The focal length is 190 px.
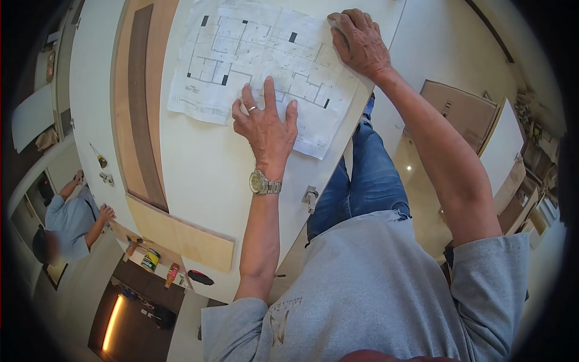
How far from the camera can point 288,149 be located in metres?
0.353

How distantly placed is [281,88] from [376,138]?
552mm

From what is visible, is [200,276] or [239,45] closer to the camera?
[239,45]

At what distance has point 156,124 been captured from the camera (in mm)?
429

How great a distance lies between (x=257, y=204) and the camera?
0.357 m

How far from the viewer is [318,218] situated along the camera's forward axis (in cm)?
58.9

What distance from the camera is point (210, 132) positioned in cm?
44.0

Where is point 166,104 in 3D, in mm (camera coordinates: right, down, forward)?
(-324, -196, 375)

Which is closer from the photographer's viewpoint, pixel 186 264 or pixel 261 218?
pixel 261 218

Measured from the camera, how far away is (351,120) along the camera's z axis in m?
0.384

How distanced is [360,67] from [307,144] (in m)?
0.209

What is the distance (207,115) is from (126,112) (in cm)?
37.1

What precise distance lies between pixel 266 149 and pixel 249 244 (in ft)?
0.638

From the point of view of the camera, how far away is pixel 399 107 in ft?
0.868

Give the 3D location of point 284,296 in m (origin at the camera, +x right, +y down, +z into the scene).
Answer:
(-0.009, 0.180, 0.245)

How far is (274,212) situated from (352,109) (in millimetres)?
275

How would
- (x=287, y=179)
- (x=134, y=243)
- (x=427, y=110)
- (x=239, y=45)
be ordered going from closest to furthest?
(x=427, y=110) → (x=239, y=45) → (x=287, y=179) → (x=134, y=243)

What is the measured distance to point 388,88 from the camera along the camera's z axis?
0.266m

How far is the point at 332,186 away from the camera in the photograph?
2.214 feet

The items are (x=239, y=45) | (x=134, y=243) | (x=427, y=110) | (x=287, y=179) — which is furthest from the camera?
(x=134, y=243)

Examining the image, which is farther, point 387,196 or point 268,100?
point 387,196

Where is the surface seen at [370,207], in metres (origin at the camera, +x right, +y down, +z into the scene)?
(0.238, 0.082, 0.510)

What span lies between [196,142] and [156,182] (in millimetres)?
282
